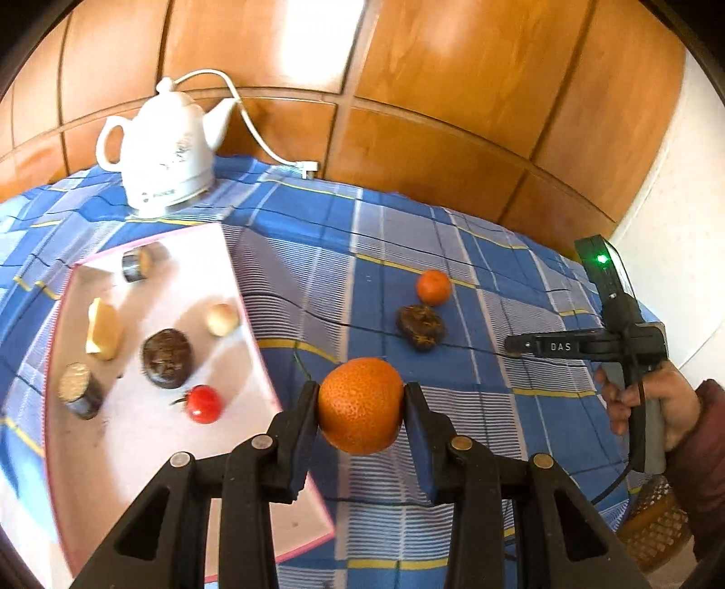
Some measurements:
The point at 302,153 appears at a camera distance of 44.0 centimetres.
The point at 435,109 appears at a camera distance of 37.3 centimetres.
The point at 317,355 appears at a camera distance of 20.5 centimetres.
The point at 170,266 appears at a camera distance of 23.9 centimetres.
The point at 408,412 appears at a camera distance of 9.8 centimetres.
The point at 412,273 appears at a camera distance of 33.2 centimetres.
